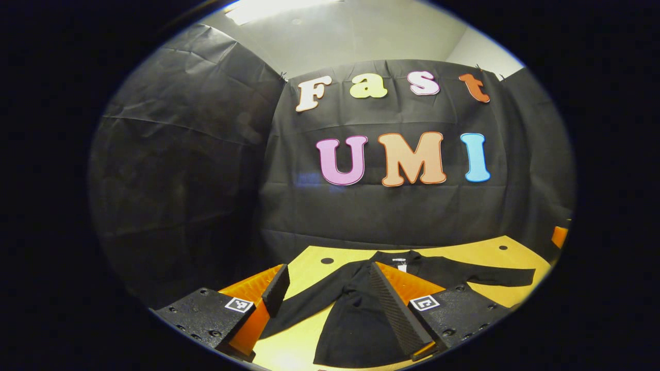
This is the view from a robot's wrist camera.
What's the as-the-crow-flies distance from the spot at pixel (296, 229) to the spot at pixel (255, 126) in cm? No need to be exact. Return JSON.
Answer: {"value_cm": 76}
camera to the spot at pixel (255, 126) distance pls
Give it in cm. No need to be exact. Return JSON.
Answer: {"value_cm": 85}
Camera-wise, the spot at pixel (296, 229) or the spot at pixel (401, 85), which is closer? Return JSON.
Answer: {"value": "spot at pixel (401, 85)"}
Need depth of the spot at pixel (382, 189) from the camera. Give it in cm. No need to be exact. Return JSON.
Answer: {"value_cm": 76}
Which sits closer to the camera, the spot at pixel (338, 179) or the spot at pixel (413, 293), in this frame? Return JSON.
Answer: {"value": "spot at pixel (413, 293)"}
How much distance separates the camera from the spot at pixel (248, 224) in cm? No need to be exact. Return JSON.
Answer: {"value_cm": 83}
